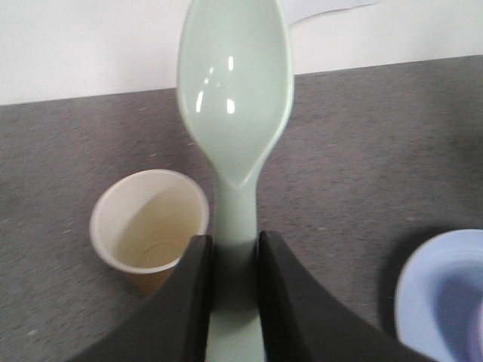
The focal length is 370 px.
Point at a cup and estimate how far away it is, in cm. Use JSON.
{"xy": [146, 218], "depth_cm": 36.2}
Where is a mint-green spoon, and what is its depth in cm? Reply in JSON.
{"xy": [235, 75], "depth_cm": 12.2}
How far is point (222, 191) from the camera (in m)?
0.114
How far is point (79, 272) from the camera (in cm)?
38.5
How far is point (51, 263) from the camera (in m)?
0.388
